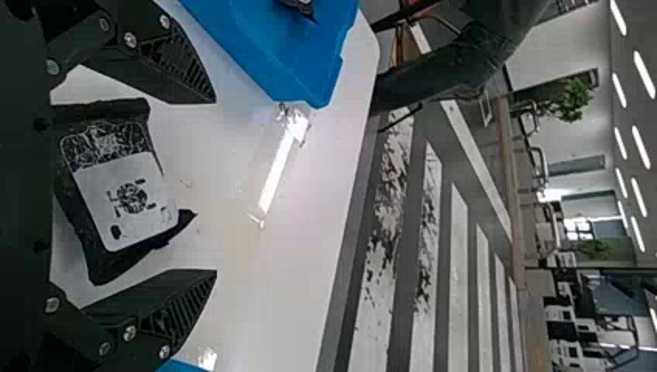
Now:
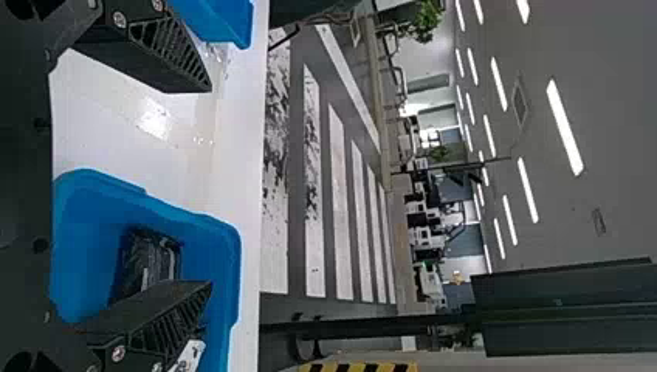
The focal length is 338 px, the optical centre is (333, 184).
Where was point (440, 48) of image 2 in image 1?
[593, 127]
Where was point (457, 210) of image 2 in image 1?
[625, 327]
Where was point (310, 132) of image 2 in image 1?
[428, 212]
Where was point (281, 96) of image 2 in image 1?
[398, 173]
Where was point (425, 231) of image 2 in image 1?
[574, 348]
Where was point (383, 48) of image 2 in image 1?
[518, 128]
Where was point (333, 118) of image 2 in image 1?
[456, 199]
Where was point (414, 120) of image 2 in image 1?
[557, 206]
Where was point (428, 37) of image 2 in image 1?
[576, 116]
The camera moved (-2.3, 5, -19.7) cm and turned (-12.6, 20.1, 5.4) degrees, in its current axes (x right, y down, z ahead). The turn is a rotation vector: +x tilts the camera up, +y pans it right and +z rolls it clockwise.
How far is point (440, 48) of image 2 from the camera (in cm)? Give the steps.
Same point in image 1: (593, 127)
Lens distortion: small
Without the rotation = (593, 127) rotated by (12.6, -20.1, -5.4) degrees = (441, 46)
Parallax in y = 46 − 48 = -2 px, too small to triangulate
Estimated depth ≈ 746.6 cm
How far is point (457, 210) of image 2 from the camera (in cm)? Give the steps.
Same point in image 1: (625, 327)
Lens distortion: small
Without the rotation = (625, 327) rotated by (12.6, -20.1, -5.4) degrees = (458, 211)
Parallax in x = 458 − 457 = 1 px, too small to triangulate
Estimated depth ≈ 892.4 cm
